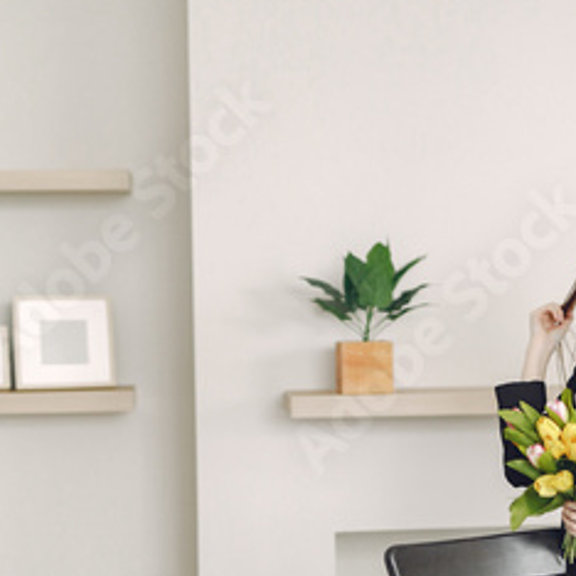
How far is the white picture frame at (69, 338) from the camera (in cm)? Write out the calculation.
Opposite edges: (12, 342), (112, 342)
Physical size ≈ 24.3 cm
Size in the image = 112 − 12 = 100 px
Focal length ≈ 1310 px
Distance from the camera = focal length × physical size ÷ size in the image = 1310 × 24.3 ÷ 100 = 318.3 cm
